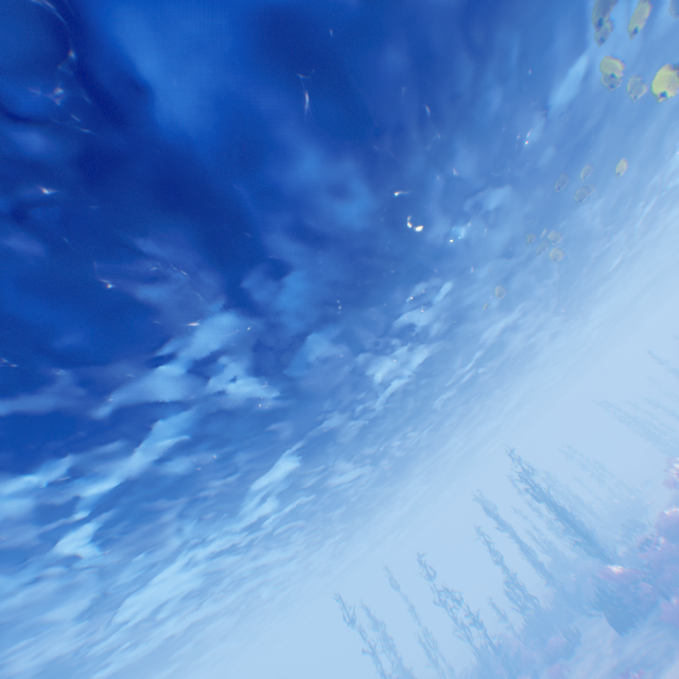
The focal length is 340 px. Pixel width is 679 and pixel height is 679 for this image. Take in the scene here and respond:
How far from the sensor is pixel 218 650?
115 feet

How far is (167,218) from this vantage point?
5957 mm

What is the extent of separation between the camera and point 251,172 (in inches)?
246

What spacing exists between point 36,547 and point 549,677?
2157 cm

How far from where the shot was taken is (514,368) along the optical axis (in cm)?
2742

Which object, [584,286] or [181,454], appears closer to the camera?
[181,454]

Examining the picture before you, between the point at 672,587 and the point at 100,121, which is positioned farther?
the point at 672,587

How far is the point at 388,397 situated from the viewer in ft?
55.0

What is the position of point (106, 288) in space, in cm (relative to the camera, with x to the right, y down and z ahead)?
(-422, -93, 615)

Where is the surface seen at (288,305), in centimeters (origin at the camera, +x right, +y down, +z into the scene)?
(-135, -91, 893)

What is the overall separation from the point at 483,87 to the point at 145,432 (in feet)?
39.3

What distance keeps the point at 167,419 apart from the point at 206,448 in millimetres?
2319

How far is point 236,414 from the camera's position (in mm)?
10734

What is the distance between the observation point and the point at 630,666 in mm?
12422

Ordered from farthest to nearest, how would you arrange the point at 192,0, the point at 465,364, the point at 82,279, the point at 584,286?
the point at 584,286
the point at 465,364
the point at 82,279
the point at 192,0

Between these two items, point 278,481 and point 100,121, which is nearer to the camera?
point 100,121

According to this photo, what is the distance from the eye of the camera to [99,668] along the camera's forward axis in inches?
741

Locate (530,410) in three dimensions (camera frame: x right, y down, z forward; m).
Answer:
(28.08, 10.35, 49.78)

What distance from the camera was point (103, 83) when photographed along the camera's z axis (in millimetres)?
4477

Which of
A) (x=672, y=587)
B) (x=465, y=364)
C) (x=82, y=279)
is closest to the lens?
(x=82, y=279)

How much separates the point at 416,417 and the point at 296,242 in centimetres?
1641

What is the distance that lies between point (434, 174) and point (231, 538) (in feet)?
60.7

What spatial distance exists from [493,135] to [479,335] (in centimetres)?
1105
